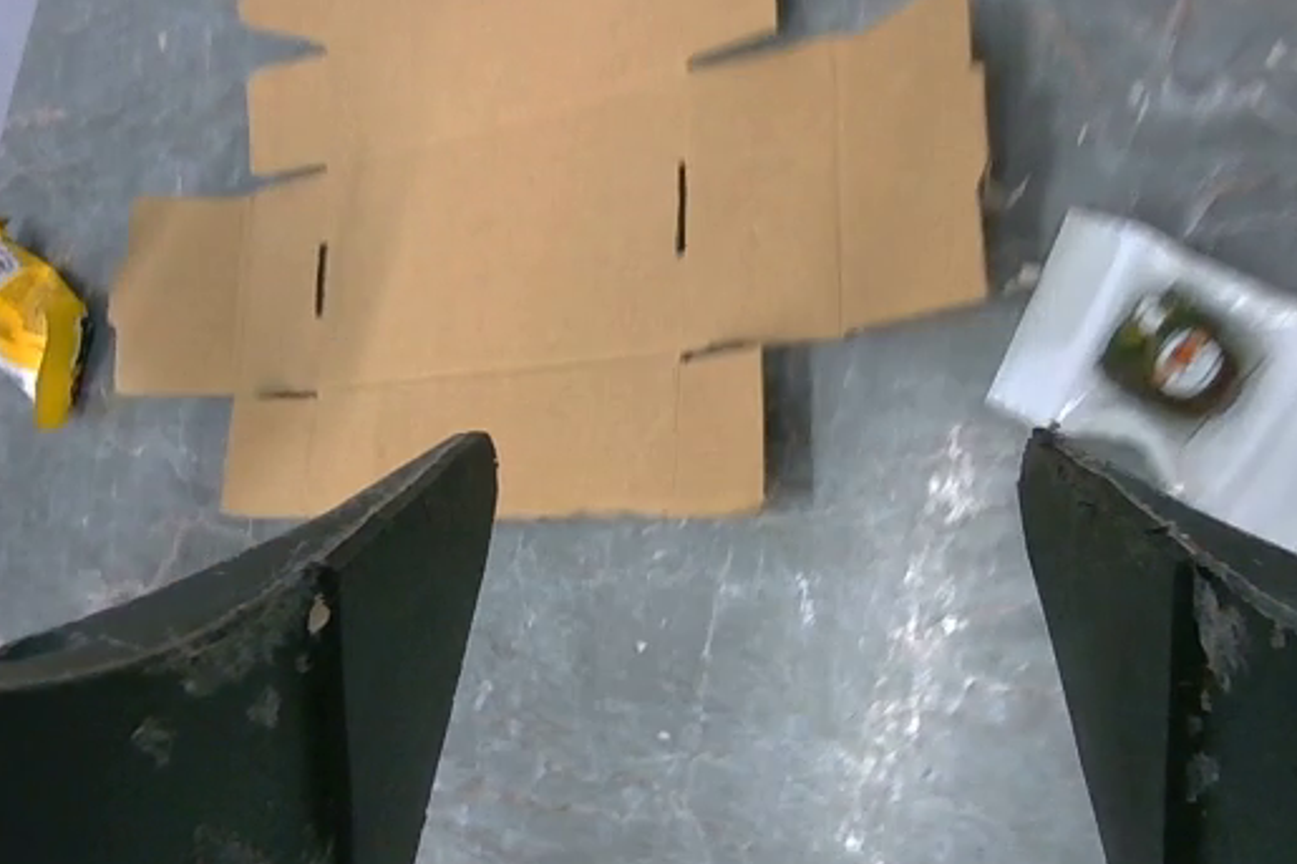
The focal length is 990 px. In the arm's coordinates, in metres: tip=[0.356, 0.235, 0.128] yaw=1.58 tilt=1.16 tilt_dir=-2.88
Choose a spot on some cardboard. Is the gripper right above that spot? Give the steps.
Cardboard: pixel (540, 235)
Spot straight below the gripper: (986, 490)
Offset right in the image: about -0.149 m
Offset up in the image: about 0.091 m
Image right, in the arm's axes = (cos(yaw), sin(yaw)) = (cos(1.58), sin(1.58)) = (-0.009, 1.000)
Image up, in the arm's axes = (-sin(yaw), cos(yaw)) = (-1.000, -0.009)
Move = offset right * image right + offset up * image up = -0.149 * (-0.009, 1.000) + 0.091 * (-1.000, -0.009) = (-0.090, -0.150) m
Target = tip + move = (0.356, 0.235) + (-0.090, -0.150) = (0.266, 0.085) m
Length of the move = sqrt((-0.090)^2 + (-0.150)^2) = 0.175 m
Lined up (within 0.02 m)? 0.175 >= 0.02, so no
